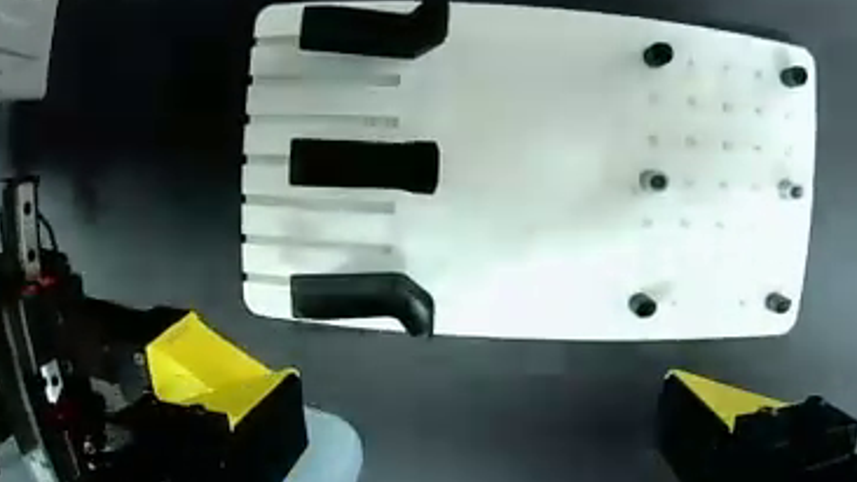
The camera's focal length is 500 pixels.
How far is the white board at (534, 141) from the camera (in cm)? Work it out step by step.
Actual span ≈ 15.9 cm
Edge pixels: (523, 339), (542, 9)
Span in the image = √((542 − 523)² + (339 − 9)²) = 331 px
Distance from the camera = focal length × actual span ÷ span in the image = 500 × 15.9 ÷ 331 = 24.0 cm
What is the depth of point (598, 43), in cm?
22.4
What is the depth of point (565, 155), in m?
0.228
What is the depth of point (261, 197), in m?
0.225
